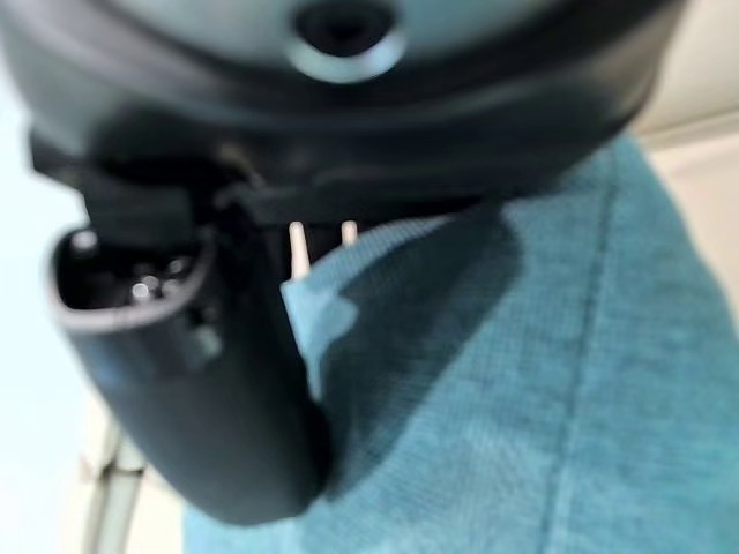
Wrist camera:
Is pixel <94, 233> farther from the camera than pixel <435, 297>, or is it the other way around? Answer in JSON.
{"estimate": "pixel <435, 297>"}
What's the distance from my viewpoint to pixel <206, 359> in millimetres? Answer in JSON.
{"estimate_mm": 60}
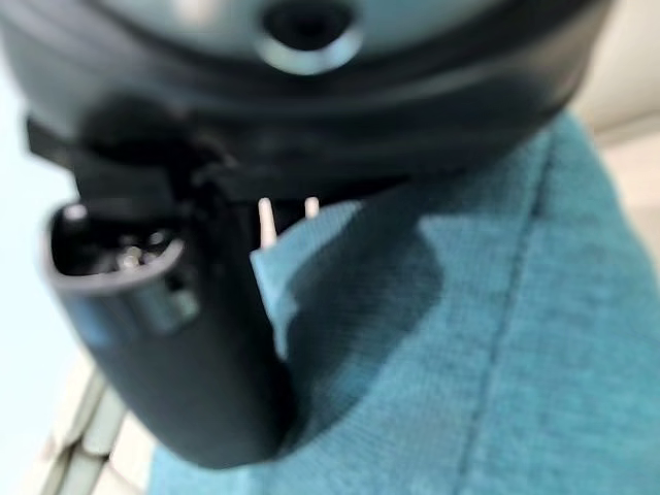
What's the distance from my viewpoint to pixel <417, 420> in millimetres? Answer in JSON.
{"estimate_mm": 73}
